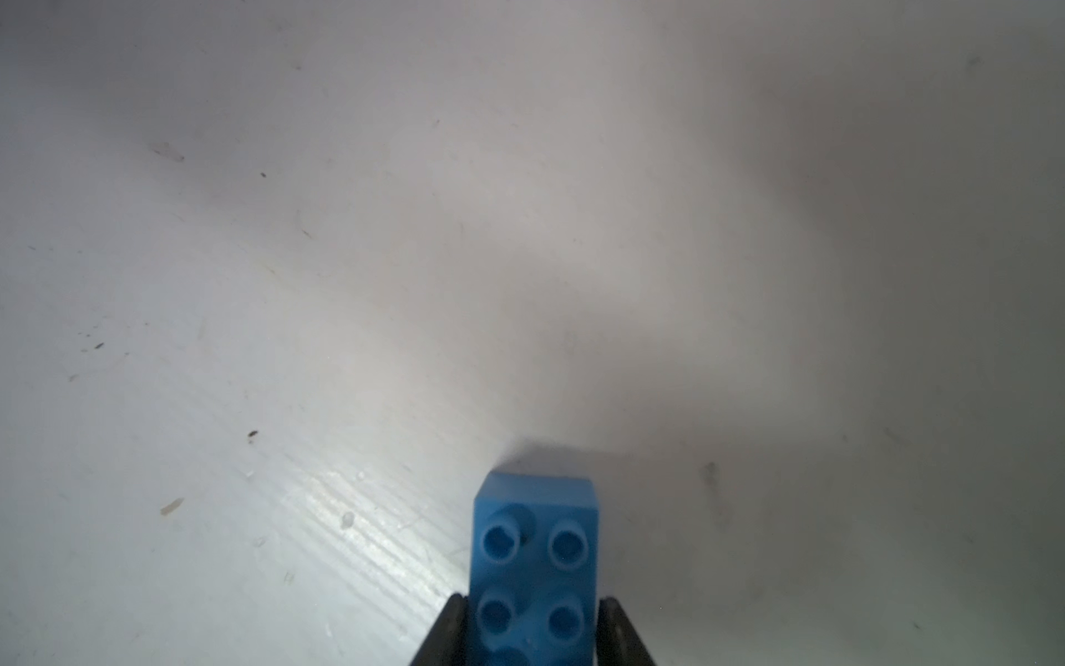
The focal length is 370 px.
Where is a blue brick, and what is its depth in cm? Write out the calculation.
Pixel: (530, 625)
Edge pixels: (471, 568), (595, 575)
Span in pixels = sqrt((595 - 471)^2 + (575 - 568)^2) = 124 px
Physical span: about 2.7 cm
Depth = focal length * physical span / span in pixels = 370 * 2.7 / 124 = 8.1 cm
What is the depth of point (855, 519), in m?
0.117
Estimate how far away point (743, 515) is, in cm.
11.8
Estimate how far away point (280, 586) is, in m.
0.119
